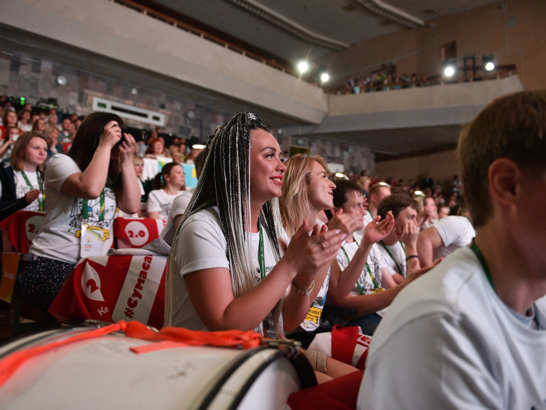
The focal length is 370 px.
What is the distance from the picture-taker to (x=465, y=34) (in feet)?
50.1

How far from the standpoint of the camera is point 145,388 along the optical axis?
60cm

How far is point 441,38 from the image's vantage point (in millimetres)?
15889

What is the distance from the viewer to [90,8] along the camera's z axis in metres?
8.87

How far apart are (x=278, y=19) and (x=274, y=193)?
15533mm

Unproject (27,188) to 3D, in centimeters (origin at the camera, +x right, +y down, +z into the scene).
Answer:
(-208, -14, 312)

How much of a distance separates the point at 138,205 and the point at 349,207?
4.75ft

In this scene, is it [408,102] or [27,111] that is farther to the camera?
[408,102]

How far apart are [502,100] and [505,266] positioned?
336 mm

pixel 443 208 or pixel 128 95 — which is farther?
pixel 128 95

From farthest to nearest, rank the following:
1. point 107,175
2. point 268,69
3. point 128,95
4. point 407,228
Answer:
point 268,69
point 128,95
point 407,228
point 107,175

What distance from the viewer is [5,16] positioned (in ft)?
25.2

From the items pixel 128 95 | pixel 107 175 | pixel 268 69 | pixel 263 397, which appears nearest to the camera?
pixel 263 397

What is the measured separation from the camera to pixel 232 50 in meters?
12.3

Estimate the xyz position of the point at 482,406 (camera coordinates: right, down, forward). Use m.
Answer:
(0.34, 0.33, 0.62)

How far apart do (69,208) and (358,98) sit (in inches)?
561

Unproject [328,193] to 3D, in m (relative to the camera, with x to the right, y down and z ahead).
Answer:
(0.32, -0.07, 2.18)

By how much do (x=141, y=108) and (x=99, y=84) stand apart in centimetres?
134

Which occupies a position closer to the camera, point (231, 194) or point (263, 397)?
point (263, 397)

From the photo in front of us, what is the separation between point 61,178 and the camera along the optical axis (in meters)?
1.97

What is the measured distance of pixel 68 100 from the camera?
997cm

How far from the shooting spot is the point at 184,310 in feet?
4.30

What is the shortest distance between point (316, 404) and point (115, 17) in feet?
35.3
